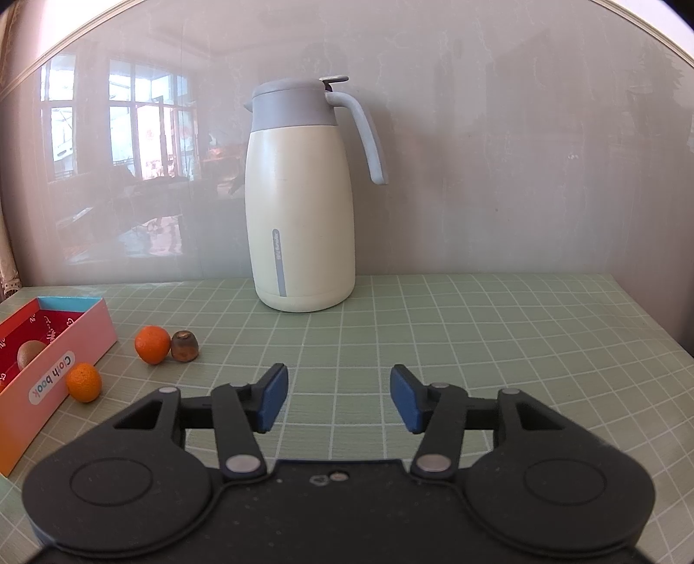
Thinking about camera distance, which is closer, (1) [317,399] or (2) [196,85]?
(1) [317,399]

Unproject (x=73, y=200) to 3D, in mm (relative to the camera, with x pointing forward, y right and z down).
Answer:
(462, -533, -190)

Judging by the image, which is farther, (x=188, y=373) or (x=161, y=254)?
(x=161, y=254)

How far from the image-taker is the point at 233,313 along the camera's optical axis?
37.6 cm

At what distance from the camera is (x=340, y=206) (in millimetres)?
341

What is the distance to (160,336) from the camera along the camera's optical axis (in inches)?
11.04

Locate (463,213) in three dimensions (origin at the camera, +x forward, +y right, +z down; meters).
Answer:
(0.436, 0.179, -0.118)

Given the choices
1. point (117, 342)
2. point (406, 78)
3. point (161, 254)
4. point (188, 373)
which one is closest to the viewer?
point (188, 373)

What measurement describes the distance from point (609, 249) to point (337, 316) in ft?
1.639

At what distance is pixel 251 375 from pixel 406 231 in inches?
11.75

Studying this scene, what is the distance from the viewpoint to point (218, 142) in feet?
1.366

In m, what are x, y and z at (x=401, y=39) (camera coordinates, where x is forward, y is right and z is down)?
(0.336, 0.084, -0.351)

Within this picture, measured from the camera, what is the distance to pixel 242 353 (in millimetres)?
306

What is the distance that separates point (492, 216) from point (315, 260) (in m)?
0.277

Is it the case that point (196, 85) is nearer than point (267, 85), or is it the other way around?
point (267, 85)

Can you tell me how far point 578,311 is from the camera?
0.337 meters

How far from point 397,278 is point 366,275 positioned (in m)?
0.057

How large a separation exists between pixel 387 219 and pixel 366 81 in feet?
0.661

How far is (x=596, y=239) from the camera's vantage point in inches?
16.65

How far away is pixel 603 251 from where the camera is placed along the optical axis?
0.429 meters

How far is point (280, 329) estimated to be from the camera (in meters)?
0.342

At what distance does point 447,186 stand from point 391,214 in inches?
3.58

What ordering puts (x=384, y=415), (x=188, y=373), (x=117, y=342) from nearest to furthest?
1. (x=384, y=415)
2. (x=188, y=373)
3. (x=117, y=342)
